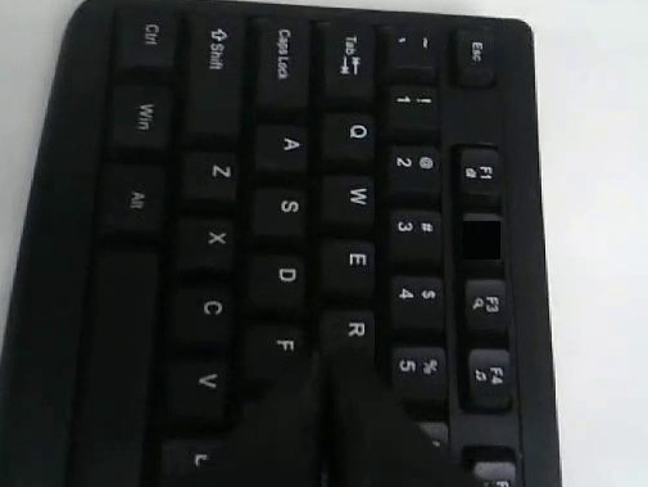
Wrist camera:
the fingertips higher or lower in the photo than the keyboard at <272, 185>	Lower
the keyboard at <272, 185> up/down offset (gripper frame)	2.9 centimeters up
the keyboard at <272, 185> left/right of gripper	Left
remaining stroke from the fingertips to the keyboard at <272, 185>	6.9 centimeters
